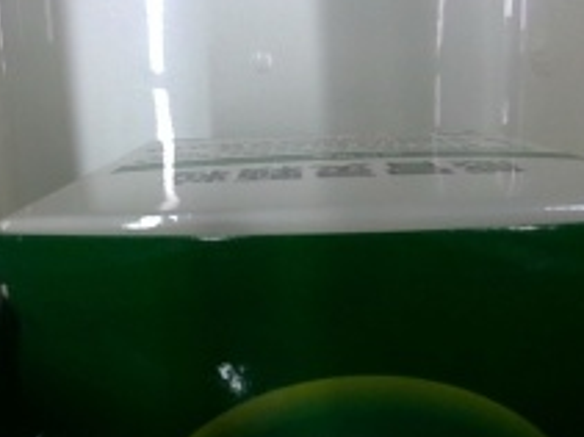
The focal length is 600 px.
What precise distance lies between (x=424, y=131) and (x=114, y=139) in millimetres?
92

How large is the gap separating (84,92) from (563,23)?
0.465ft

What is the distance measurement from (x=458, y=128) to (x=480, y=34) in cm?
2.8

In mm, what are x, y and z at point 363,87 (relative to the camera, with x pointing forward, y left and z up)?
(177, -21, 39)

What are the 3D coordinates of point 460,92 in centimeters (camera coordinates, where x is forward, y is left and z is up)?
(17.8, -5.0, 3.7)

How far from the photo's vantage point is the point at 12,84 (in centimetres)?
17.3

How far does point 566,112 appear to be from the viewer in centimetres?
18.0

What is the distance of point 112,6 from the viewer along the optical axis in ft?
0.56

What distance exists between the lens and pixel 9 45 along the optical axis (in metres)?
0.17

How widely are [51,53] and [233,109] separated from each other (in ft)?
0.18

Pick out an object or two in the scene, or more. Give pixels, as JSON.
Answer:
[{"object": "green box", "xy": [355, 344]}]

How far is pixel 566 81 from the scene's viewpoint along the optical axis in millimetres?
178

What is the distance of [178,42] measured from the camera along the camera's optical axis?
172 mm

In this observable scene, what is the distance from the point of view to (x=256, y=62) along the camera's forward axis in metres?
0.17

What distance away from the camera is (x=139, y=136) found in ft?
0.58
